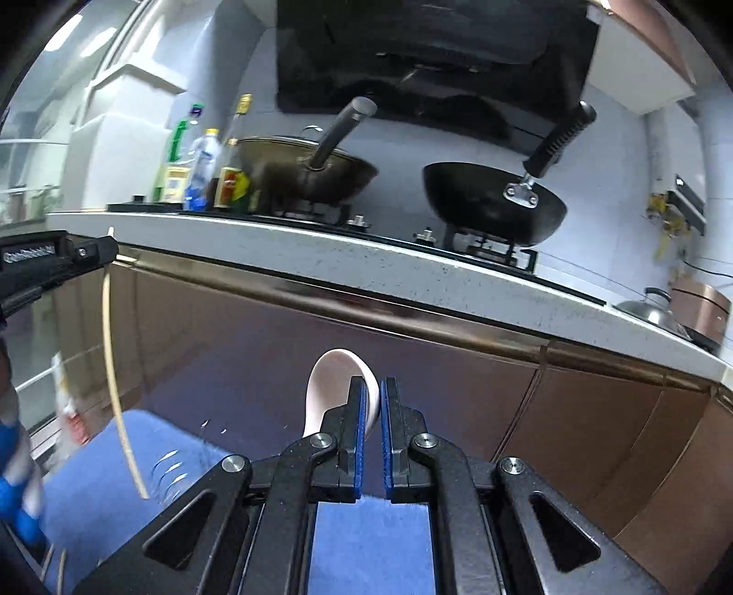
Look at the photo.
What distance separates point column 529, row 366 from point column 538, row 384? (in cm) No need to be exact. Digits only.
3
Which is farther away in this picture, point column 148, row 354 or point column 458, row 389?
point column 148, row 354
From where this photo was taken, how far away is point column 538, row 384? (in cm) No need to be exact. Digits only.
28
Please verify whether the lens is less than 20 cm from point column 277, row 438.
no
